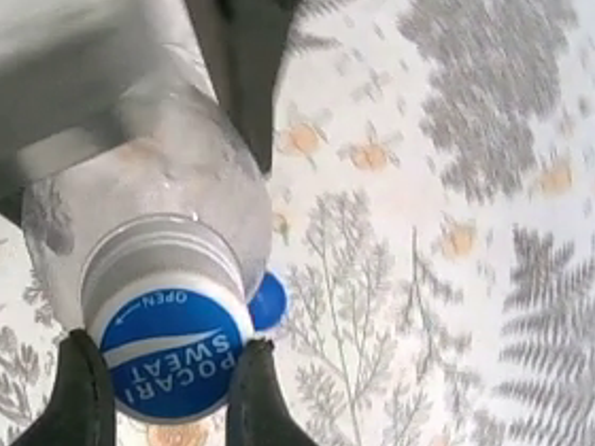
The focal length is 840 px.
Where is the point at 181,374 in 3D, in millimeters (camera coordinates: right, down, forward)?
(-19, 25, 134)

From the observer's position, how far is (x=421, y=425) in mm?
428

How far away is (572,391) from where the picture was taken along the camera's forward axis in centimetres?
44.4

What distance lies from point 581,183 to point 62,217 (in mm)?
332

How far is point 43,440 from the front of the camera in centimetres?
9.3

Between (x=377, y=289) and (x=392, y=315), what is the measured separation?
15 millimetres

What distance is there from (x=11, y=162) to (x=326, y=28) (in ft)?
1.16

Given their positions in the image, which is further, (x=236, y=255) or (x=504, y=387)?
(x=504, y=387)

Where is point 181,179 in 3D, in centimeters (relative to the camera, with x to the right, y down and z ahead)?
(-2.4, -0.9, 17.2)

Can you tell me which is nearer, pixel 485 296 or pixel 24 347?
pixel 24 347

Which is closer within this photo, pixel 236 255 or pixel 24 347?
pixel 236 255

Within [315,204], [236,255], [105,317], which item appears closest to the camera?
[105,317]

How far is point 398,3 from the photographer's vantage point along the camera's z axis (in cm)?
42.0

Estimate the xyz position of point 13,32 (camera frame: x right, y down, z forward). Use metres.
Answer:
(-0.020, -0.014, 0.058)

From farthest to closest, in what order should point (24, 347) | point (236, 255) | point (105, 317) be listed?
point (24, 347), point (236, 255), point (105, 317)

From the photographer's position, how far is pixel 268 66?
0.18m

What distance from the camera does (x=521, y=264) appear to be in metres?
0.44

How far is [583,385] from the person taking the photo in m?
0.45

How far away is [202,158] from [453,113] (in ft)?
0.88

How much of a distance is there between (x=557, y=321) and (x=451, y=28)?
0.514ft

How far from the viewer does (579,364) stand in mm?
444

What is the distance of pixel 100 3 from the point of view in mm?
60

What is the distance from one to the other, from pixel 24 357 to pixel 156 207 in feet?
0.84
